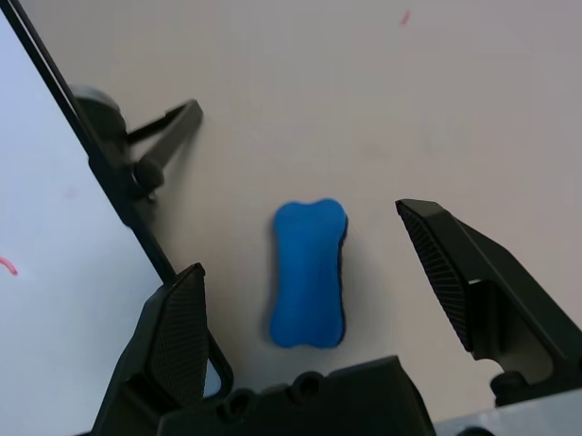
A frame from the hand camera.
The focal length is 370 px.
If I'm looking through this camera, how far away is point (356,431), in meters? ~0.056 m
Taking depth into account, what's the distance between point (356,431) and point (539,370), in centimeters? ~3.6 cm
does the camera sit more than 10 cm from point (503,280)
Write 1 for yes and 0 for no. 0
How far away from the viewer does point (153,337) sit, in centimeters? ~8.8 cm
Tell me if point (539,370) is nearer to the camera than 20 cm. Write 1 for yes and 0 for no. 1
